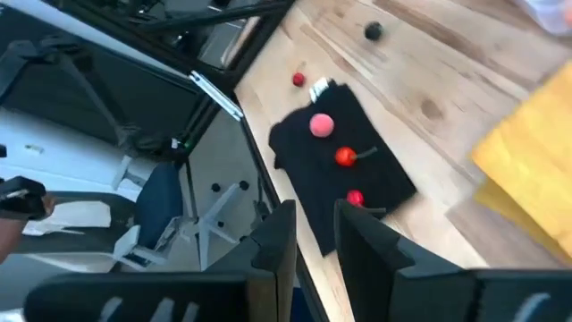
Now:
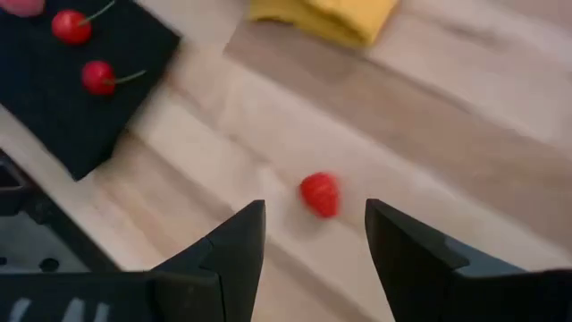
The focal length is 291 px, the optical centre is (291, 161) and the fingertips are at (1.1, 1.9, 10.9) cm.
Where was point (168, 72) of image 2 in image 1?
[400, 208]
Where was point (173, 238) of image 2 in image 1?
out of view
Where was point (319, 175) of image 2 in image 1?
out of view
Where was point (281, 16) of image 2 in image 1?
[503, 214]
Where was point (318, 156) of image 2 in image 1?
out of view
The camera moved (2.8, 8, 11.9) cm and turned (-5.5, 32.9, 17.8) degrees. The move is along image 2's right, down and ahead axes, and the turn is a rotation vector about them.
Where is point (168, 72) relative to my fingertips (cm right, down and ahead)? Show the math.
Same point in image 1: (400, 208)
Lens distortion: small
Without the rotation = (400, 208) rotated by (5.5, -32.9, -17.8) degrees = (234, 170)
Shift in y = 170 − 72 = 98 px
Pixels from centre = 170 − 161 = 9 px
Depth = (focal length × move down − pixels from centre × move ahead) ÷ shift = (291 × 8 − 9 × 11.9) ÷ 98 = (2328 − 107.1) ÷ 98 = 2220.9 ÷ 98 = 22.7 cm
Right of the camera ≈ -9.7 cm
Down from the camera ≈ -7.1 cm
Offset = (right, down, depth) − fingertips = (-9.7, -7.1, 22.7) − (1.1, 1.9, 10.9) = (-10.8, -9.0, 11.8) cm
Would the fingertips close on that exact spot? no
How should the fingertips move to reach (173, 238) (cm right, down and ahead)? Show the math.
Same point in image 1: out of view, so can't triangulate
Depth ≈ 21.4 cm
Right of the camera = (x − centre x) × depth ÷ focal length = (173 − 291) × 21.4 ÷ 291 = -8.7 cm
Down from the camera = (y − centre y) × depth ÷ focal length = (238 − 161) × 21.4 ÷ 291 = 5.7 cm
Offset = (right, down, depth) − fingertips = (-8.7, 5.7, 21.4) − (1.1, 1.9, 10.9) = (-9.8, 3.8, 10.5) cm
Would the fingertips close on that exact spot? no
